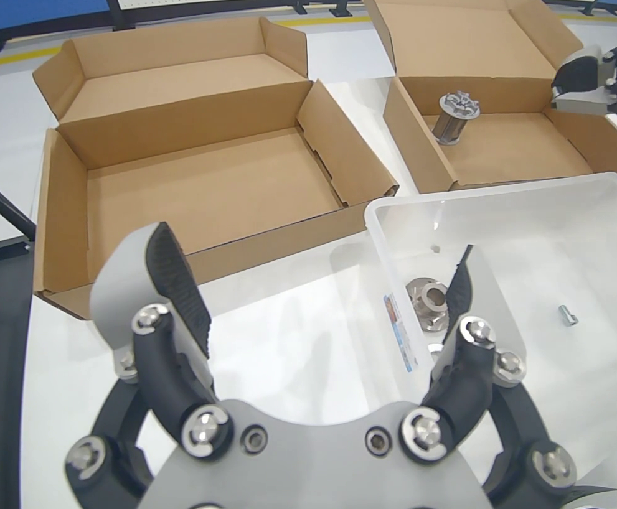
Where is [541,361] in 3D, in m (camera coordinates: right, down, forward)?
(0.233, 0.108, 0.299)

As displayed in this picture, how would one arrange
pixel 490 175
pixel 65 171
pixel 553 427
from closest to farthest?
pixel 553 427
pixel 65 171
pixel 490 175

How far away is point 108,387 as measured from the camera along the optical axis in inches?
10.20

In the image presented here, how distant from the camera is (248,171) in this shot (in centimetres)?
39.0

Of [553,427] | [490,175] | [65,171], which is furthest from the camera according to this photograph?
[490,175]

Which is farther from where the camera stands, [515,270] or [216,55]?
[216,55]

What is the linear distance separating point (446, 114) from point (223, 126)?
1.036ft

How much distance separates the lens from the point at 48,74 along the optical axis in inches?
12.87

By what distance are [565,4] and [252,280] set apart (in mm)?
3754

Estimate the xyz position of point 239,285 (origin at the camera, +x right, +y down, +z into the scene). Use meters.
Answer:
(-0.073, 0.033, 0.316)

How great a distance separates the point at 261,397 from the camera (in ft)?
0.88

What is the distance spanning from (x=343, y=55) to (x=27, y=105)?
1.53 m

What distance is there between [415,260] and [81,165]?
42.6 centimetres

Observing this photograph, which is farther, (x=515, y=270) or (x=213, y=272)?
(x=515, y=270)

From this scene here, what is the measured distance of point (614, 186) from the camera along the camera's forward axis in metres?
0.30

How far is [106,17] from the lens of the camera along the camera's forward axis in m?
1.45

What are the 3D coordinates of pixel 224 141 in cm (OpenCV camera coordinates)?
(-12.1, -16.2, 41.4)

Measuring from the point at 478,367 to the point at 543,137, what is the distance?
0.58 m

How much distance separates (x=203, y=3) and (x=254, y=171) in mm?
1860

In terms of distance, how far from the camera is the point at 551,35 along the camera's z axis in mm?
468

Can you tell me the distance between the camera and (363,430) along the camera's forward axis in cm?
6.4

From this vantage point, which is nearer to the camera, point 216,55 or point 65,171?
point 65,171

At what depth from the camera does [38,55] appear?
136.5cm
